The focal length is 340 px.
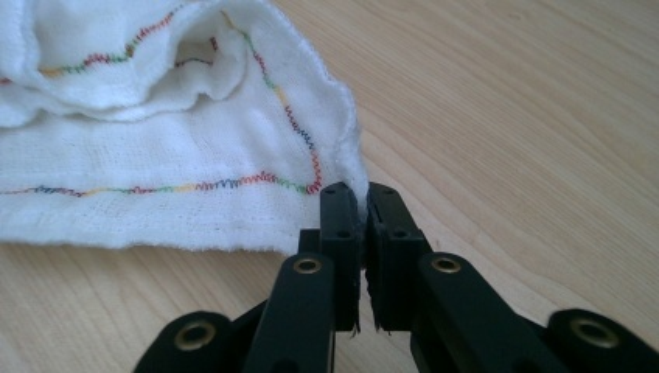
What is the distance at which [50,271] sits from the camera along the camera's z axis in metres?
0.128

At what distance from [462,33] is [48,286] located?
267mm

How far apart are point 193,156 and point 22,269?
7.5 centimetres

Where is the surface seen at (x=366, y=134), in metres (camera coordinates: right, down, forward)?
(0.020, -0.027, 0.180)

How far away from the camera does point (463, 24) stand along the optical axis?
0.239 meters

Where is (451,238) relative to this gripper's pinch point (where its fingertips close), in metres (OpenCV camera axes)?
(0.048, 0.018, 0.044)

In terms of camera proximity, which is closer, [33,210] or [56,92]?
[33,210]

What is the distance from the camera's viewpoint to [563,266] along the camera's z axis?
0.157 m

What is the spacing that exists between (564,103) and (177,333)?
9.71 inches

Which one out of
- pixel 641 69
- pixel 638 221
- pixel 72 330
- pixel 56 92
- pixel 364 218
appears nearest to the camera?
pixel 364 218

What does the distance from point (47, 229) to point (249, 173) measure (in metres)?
0.067

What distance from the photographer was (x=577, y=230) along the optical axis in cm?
16.8

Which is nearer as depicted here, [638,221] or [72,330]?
[72,330]

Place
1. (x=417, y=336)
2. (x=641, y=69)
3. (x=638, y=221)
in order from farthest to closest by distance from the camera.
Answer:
1. (x=641, y=69)
2. (x=638, y=221)
3. (x=417, y=336)

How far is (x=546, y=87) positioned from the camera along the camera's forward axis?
8.53 inches

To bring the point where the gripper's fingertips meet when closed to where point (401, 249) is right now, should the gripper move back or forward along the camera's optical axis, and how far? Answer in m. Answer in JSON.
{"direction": "back", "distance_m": 0.039}

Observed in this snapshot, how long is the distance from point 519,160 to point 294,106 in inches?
5.01

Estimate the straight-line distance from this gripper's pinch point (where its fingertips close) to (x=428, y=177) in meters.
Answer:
0.073

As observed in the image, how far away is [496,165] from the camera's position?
181 mm

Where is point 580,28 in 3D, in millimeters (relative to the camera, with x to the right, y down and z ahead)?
(192, -120, 256)

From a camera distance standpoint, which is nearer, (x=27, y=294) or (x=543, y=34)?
(x=27, y=294)

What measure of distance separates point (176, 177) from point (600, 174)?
219 mm

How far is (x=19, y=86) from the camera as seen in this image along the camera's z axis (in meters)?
0.147

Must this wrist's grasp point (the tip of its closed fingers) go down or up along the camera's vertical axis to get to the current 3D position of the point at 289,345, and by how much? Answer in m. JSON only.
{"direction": "down", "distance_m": 0.017}

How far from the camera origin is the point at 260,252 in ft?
0.434

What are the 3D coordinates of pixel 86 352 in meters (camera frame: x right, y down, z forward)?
(-0.084, 0.058, 0.117)

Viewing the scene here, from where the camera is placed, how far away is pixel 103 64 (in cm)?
16.0
